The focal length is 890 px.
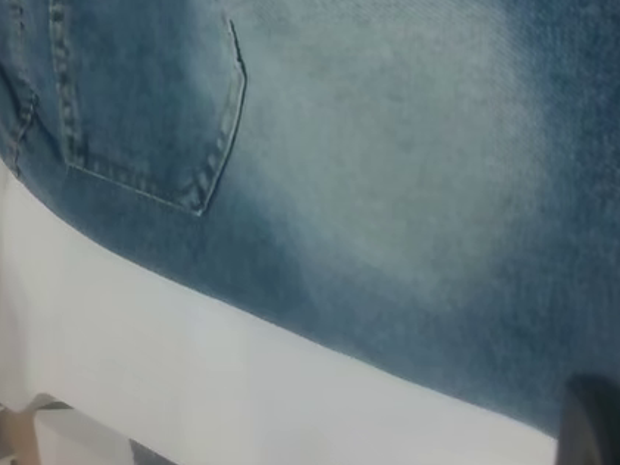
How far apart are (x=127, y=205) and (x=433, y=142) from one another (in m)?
0.169

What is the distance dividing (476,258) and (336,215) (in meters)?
0.047

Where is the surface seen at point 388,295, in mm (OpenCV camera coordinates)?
(20, 16, 236)

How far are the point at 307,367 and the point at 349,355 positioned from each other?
0.039 metres

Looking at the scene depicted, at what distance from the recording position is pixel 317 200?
24.9cm

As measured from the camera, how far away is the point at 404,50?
0.688 feet

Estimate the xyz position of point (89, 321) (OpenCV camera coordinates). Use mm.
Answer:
(-105, 42, 426)

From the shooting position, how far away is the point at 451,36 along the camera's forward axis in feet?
0.654

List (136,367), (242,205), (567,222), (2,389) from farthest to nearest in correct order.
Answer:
(2,389) → (136,367) → (242,205) → (567,222)

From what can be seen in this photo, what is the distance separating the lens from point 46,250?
450 mm

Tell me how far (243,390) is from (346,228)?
0.376 feet

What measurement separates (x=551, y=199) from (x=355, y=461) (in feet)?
0.439

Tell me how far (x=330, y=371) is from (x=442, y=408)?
0.046 metres

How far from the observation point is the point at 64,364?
0.459 metres

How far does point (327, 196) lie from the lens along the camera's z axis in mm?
244

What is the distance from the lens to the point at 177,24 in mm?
302

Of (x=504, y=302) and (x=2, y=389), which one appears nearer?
(x=504, y=302)

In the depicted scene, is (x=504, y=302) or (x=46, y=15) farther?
(x=46, y=15)

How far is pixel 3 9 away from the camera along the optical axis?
0.399 metres

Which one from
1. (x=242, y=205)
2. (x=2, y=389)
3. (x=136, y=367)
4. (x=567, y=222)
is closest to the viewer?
(x=567, y=222)

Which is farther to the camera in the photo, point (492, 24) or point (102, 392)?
point (102, 392)

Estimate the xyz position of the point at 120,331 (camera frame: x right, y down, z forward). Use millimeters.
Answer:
(-85, 44, 401)

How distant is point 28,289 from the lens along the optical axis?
0.478m
